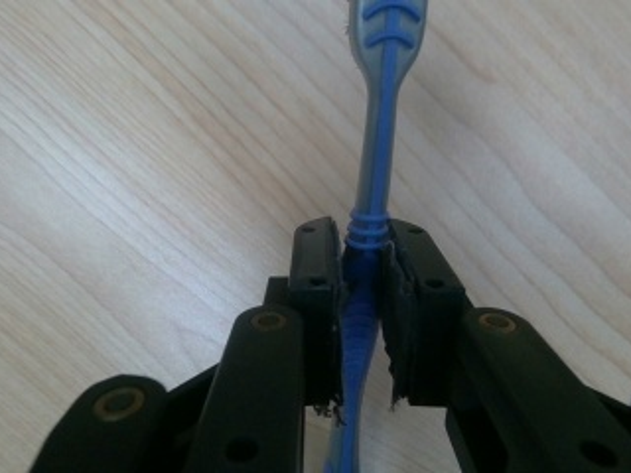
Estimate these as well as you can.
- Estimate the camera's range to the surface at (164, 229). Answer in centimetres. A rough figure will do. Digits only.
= 14
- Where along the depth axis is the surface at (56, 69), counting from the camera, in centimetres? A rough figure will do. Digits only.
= 13
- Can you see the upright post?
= nope
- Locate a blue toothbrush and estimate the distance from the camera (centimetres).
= (377, 148), 9 centimetres
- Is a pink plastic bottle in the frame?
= nope
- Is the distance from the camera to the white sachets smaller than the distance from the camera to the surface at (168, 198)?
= no white sachets visible
